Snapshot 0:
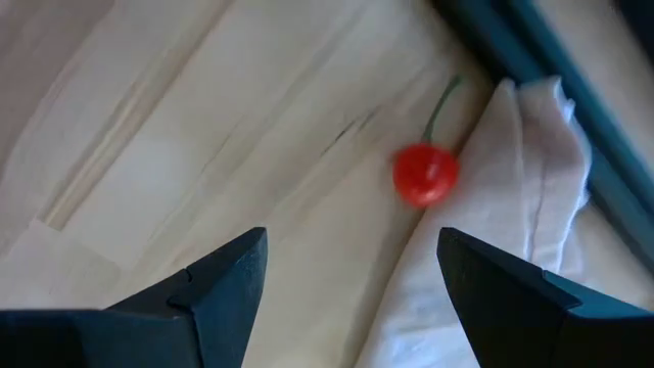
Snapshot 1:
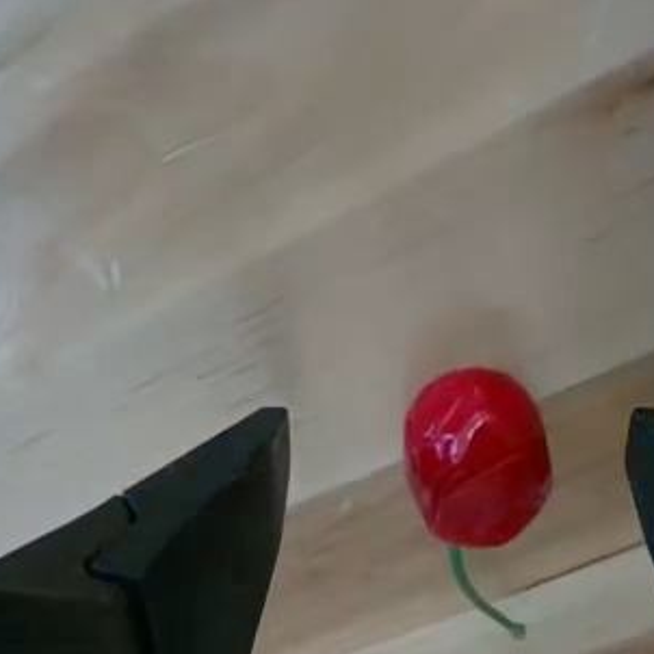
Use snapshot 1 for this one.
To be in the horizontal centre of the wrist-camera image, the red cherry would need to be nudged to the left.
